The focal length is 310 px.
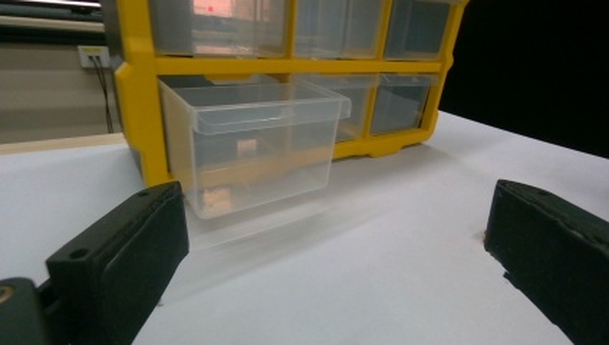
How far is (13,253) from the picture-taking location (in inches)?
8.03

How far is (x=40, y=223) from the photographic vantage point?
235 mm

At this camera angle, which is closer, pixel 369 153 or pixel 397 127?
pixel 369 153

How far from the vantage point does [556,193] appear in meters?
0.365

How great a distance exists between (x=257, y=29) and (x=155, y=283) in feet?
0.810

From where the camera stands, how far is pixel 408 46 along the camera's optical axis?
389 mm

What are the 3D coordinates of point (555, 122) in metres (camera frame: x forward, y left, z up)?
(0.912, -0.739, 0.147)

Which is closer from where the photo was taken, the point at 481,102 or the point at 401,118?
the point at 401,118

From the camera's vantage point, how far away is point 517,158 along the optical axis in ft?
1.500

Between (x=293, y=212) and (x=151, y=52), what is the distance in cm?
16.7

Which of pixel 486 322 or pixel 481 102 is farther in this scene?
pixel 481 102

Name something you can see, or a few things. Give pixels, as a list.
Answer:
- pulled-out clear plastic drawer (252, 151)

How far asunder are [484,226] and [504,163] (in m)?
0.199

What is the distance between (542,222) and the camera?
0.071 meters

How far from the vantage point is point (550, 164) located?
1.470 ft

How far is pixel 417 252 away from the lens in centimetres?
24.6

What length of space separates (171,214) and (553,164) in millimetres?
540

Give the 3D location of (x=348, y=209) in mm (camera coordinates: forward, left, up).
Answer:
(292, -41, -34)
